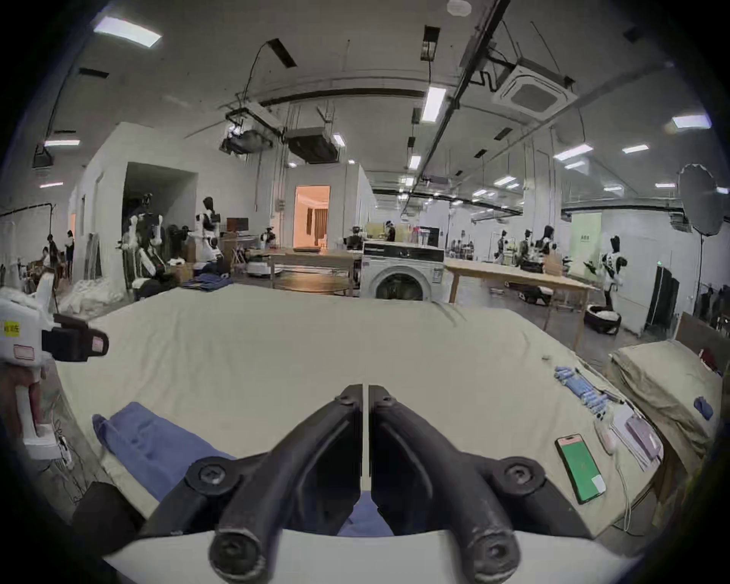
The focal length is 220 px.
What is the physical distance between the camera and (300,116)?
5399 millimetres

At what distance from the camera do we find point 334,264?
1.69 m

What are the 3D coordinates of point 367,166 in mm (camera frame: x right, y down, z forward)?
(88, -5509, 8462)

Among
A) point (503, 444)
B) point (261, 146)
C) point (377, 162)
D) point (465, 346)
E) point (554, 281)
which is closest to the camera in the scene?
point (503, 444)

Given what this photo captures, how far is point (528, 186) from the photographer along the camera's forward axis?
4.80 m

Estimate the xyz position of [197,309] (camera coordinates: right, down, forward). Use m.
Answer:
(-0.714, 0.073, 0.739)

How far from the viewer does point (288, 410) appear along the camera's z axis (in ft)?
1.16

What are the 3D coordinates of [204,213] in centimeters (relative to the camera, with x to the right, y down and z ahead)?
(-282.9, -139.0, 295.8)

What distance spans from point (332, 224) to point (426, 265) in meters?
5.34

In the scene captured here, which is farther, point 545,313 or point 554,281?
point 545,313

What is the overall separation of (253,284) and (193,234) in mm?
1475

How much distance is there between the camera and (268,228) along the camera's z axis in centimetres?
374.4

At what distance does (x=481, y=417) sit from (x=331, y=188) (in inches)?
263.37

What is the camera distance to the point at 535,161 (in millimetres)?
4299

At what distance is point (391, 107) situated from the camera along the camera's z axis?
511.0cm

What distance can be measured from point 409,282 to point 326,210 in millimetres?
5770

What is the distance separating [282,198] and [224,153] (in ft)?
7.66

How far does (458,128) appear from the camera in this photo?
5631mm

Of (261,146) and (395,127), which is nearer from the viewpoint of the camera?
(261,146)

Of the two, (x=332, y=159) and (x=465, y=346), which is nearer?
(x=465, y=346)

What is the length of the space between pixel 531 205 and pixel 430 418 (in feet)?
23.37

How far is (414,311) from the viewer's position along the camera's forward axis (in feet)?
3.16

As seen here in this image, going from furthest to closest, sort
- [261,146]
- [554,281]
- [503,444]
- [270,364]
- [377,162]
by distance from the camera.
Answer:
1. [377,162]
2. [261,146]
3. [554,281]
4. [270,364]
5. [503,444]
